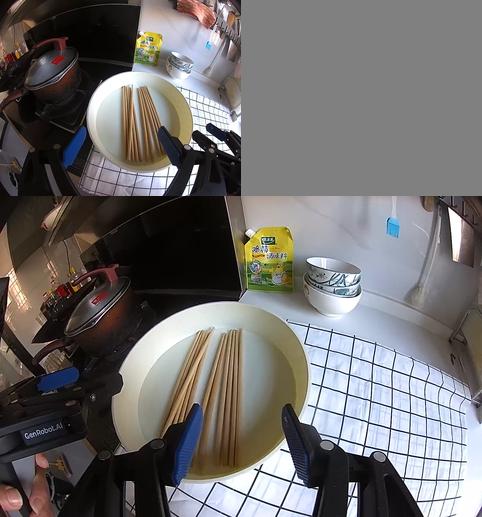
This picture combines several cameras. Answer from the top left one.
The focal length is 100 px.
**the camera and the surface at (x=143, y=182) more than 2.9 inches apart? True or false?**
True

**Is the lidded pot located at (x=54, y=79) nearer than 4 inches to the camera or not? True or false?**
False

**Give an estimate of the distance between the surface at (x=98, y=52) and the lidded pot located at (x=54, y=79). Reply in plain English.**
About 12.6 inches apart.

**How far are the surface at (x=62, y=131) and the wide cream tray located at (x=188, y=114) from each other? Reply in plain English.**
That's roughly 15.6 inches.

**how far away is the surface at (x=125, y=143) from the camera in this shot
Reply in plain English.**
The surface at (x=125, y=143) sits about 9.0 inches away.

